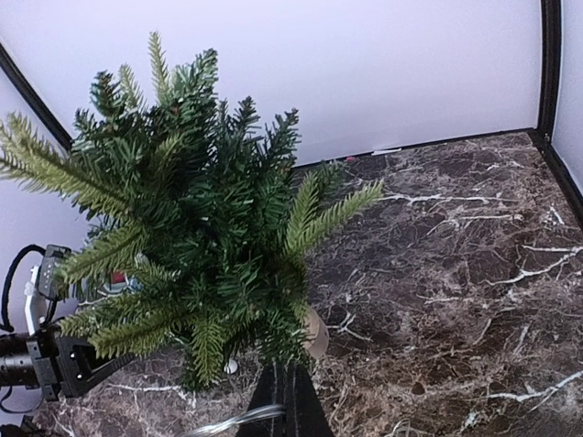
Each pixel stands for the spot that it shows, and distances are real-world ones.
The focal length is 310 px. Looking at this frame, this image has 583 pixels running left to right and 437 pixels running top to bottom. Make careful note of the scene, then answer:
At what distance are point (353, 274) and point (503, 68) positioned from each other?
0.492m

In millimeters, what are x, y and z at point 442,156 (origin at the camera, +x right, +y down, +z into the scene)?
(295, -121, 559)

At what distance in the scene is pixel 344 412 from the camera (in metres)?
0.336

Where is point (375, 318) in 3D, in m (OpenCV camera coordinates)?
(0.116, 0.137, 0.409)

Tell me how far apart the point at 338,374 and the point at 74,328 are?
31.5 centimetres

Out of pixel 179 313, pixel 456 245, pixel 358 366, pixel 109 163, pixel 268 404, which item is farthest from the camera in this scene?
pixel 456 245

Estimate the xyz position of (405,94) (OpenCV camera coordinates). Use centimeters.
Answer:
(22.6, -24.3, 55.9)

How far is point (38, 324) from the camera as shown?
0.220m

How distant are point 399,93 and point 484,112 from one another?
0.634ft

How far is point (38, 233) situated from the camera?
65.8cm

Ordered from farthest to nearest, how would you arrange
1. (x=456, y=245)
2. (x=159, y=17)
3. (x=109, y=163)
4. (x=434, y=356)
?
(x=159, y=17) → (x=456, y=245) → (x=434, y=356) → (x=109, y=163)

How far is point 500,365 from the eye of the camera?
0.296m

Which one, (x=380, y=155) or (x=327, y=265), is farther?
(x=380, y=155)

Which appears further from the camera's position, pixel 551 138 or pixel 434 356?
pixel 551 138

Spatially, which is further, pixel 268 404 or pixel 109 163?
pixel 109 163

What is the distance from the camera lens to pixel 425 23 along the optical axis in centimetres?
44.5

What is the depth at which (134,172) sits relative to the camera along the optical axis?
15.5 centimetres

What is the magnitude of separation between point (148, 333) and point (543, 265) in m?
0.480

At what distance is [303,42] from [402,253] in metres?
0.408

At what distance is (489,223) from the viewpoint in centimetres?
42.8

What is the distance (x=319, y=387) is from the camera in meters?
0.370

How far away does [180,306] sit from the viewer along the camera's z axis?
0.206 m

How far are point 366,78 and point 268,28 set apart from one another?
0.678ft
